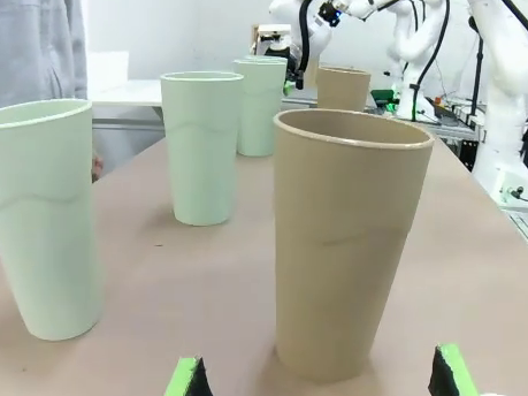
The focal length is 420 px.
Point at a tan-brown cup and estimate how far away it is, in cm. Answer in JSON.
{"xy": [349, 168], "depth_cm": 18.6}
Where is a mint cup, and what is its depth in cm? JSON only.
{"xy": [31, 147], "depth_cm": 20.3}
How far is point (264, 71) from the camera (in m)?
0.629
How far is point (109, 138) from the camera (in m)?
2.143
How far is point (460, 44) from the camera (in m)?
2.969
